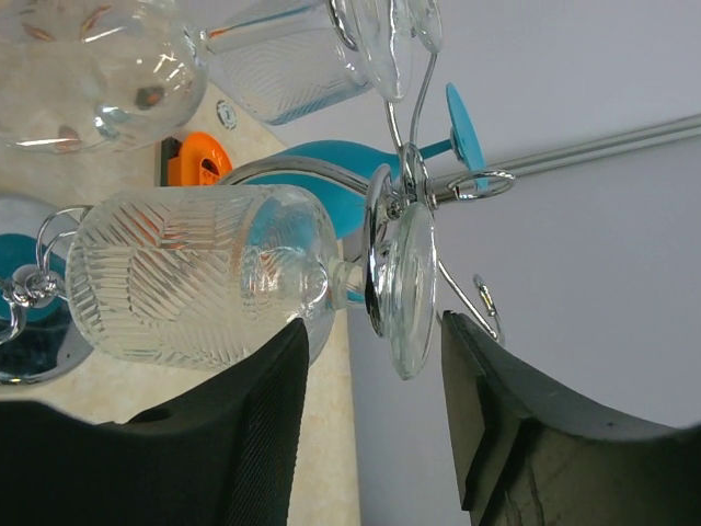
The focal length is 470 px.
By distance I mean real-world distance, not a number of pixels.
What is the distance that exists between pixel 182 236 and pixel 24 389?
0.305 m

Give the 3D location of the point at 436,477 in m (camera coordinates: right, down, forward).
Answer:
(0.158, 0.391, 0.852)

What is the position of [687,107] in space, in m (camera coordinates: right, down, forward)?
(0.579, -0.267, 0.770)

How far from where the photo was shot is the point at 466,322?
0.434 feet

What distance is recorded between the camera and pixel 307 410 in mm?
733

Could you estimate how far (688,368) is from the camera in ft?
2.384

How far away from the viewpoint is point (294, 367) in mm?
120

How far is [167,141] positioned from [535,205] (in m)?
0.666

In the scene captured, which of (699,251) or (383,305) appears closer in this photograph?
(383,305)

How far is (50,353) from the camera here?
375 millimetres

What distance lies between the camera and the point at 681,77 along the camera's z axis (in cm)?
69.8

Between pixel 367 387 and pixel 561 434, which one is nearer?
pixel 561 434

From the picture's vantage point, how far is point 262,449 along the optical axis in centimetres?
8.8

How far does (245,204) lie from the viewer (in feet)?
0.508

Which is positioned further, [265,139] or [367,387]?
[367,387]

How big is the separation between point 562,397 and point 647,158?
0.933 metres

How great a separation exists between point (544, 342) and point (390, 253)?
0.784 meters

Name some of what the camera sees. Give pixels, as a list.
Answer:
- ribbed clear wine glass [198,275]
